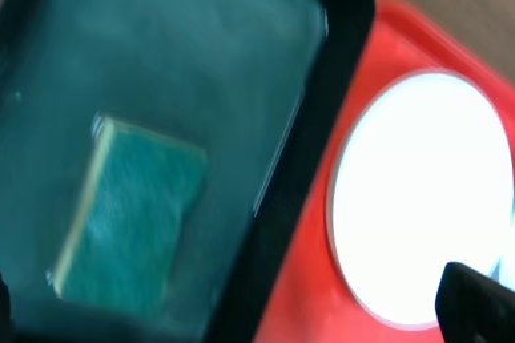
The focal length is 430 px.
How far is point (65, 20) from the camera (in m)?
0.227
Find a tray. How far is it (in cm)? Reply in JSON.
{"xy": [108, 44], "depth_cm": 23.6}
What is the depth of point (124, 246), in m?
0.218
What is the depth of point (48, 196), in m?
0.227
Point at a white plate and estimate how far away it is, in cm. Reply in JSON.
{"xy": [418, 201], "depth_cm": 33.5}
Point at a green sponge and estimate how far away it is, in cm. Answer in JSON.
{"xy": [147, 166], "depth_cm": 22.2}
